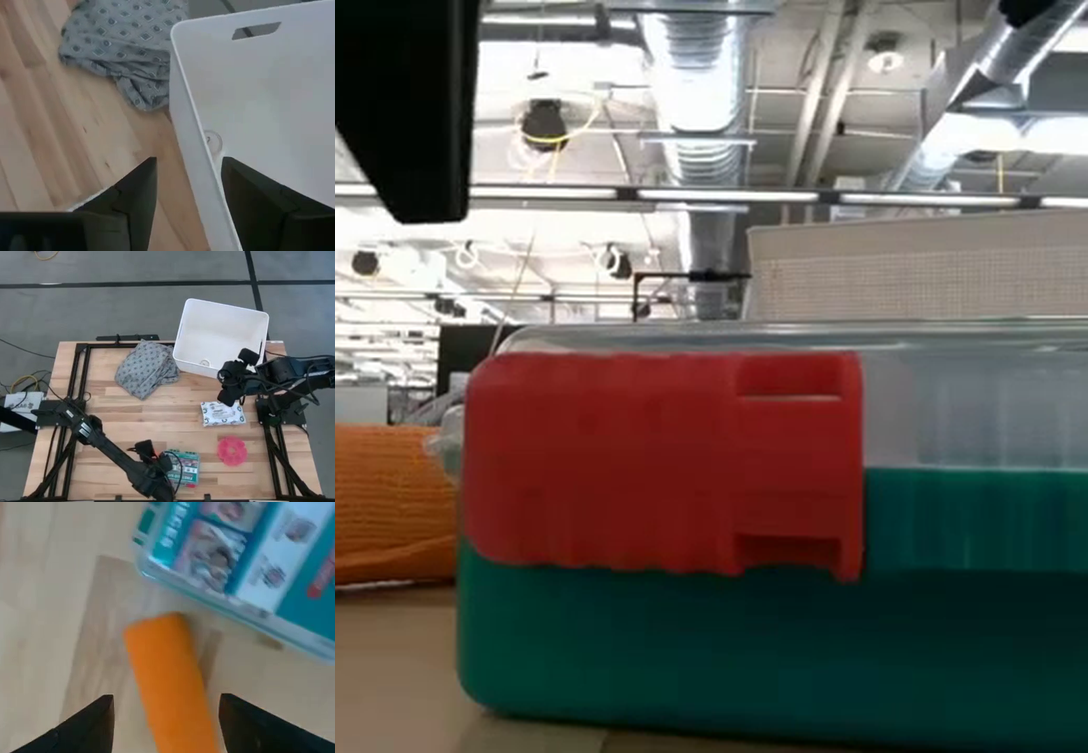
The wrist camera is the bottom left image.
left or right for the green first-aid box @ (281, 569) right
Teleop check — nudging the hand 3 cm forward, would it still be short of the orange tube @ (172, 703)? yes
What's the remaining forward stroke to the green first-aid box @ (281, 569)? around 1.2 in
